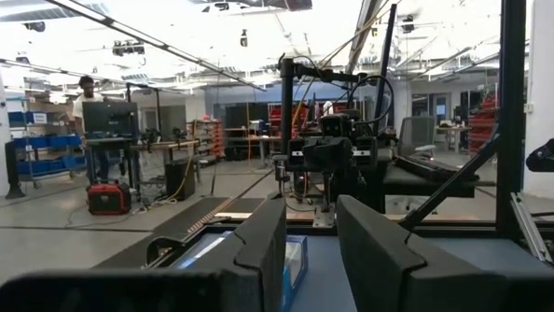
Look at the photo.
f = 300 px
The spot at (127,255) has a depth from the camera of 2.3 m.
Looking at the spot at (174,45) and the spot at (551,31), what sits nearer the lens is the spot at (551,31).
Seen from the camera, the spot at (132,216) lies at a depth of 3.1 m.
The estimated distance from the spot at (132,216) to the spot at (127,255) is 0.9 m.
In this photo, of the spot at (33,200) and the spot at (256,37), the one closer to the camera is the spot at (33,200).
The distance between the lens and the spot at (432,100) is 4.4 m.
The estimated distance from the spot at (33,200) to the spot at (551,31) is 5.8 m.
